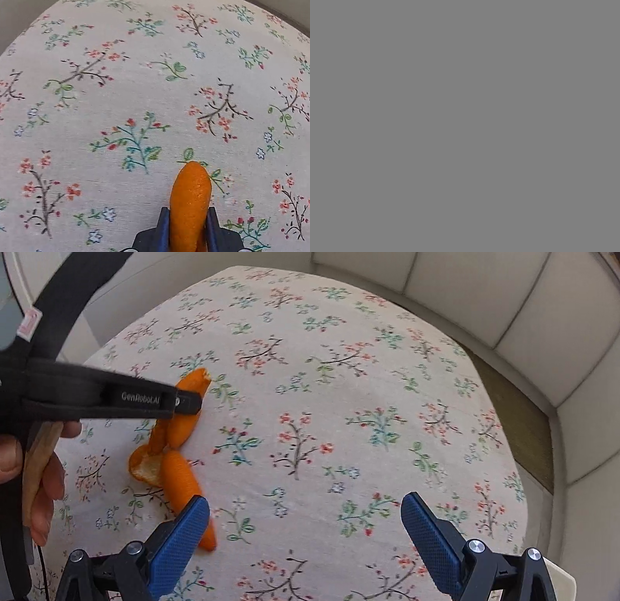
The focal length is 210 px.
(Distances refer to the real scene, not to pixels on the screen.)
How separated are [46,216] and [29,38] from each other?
19.2 centimetres

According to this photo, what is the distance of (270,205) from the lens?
0.142 m

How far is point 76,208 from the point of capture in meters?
0.130

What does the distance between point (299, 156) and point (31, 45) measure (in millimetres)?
295

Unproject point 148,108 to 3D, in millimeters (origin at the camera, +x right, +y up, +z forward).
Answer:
(-5, 14, 167)

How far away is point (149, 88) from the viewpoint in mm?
174

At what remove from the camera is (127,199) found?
0.137 m

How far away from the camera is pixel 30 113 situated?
6.21 inches

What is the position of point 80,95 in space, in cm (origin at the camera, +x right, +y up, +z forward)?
(-6.1, 2.6, 16.8)

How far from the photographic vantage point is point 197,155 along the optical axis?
6.08 inches

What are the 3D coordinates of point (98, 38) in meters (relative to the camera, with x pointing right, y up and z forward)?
(-0.059, 0.090, 0.200)

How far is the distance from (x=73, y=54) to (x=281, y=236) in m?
0.243

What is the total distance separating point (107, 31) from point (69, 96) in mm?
83

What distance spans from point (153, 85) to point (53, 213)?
12.3 cm

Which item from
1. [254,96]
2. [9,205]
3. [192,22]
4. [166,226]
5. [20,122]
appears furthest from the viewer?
[192,22]

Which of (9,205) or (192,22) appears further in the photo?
(192,22)

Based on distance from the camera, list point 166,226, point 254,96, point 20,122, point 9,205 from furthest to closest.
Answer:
point 254,96, point 20,122, point 9,205, point 166,226

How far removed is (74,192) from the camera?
5.31 inches

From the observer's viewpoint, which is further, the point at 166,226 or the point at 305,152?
the point at 305,152

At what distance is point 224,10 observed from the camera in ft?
0.765

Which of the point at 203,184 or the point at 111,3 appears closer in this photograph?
the point at 203,184

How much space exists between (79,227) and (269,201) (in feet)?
0.474

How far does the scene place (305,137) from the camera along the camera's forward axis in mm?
173
